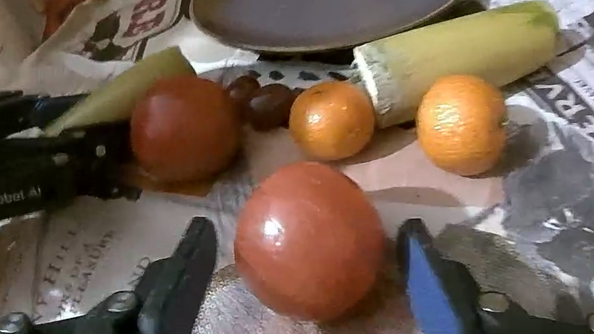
How wide is the glossy red fruit at pixel (310, 233), so I know how far to open the claw? [inches] Just the number.
1.5
Work out how far the dark plate is from the camera's viewpoint. [inches] Just the number.
9.7
How far off is the glossy red fruit at pixel (310, 233) from whoever took this picture? [inches] Just the number.
3.5
